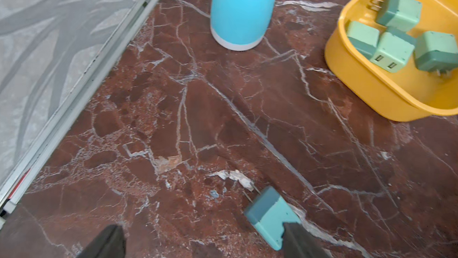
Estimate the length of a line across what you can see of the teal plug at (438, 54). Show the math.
Physical size ≈ 4.9 cm
Edges: (438, 32), (438, 70)
Size in the image = 70 - 32 = 38 px
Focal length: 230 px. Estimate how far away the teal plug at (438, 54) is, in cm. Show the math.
Depth = focal length · physical size / size in the image = 230 · 4.9 / 38 = 29.7 cm
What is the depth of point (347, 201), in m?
0.27
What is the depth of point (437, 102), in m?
0.30
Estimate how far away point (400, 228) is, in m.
0.26
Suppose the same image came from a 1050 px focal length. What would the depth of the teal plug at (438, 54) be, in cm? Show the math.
Depth = focal length · physical size / size in the image = 1050 · 4.9 / 38 = 135.4 cm
